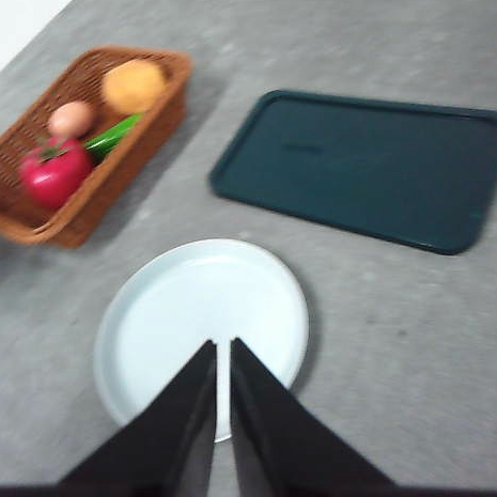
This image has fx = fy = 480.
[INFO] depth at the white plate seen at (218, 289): 43.8 cm
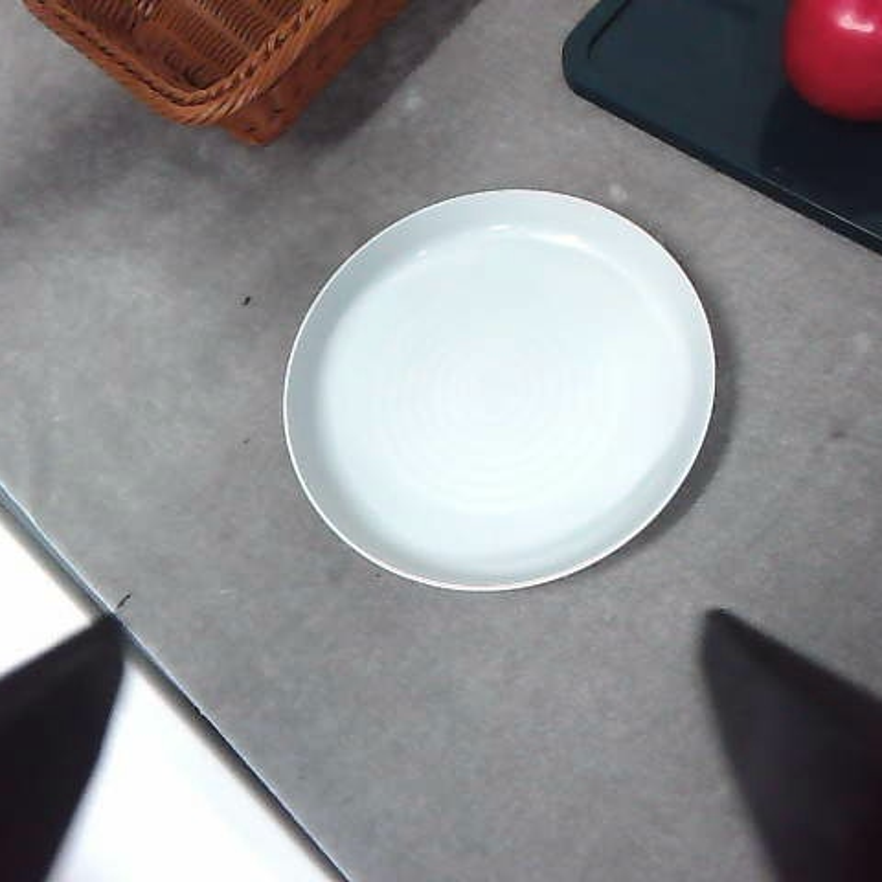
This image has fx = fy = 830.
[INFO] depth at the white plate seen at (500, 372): 37.0 cm
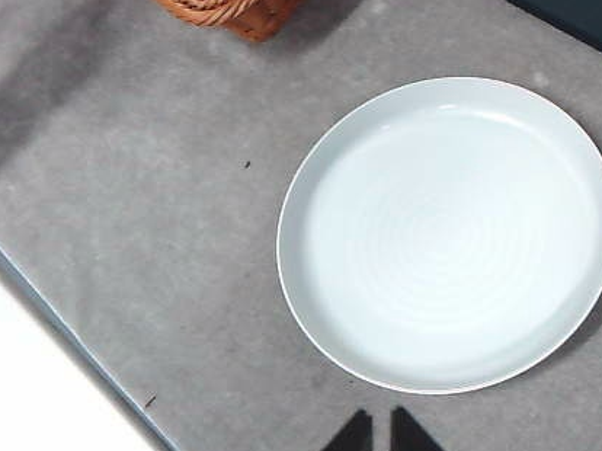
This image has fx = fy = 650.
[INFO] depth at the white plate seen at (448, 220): 37.1 cm
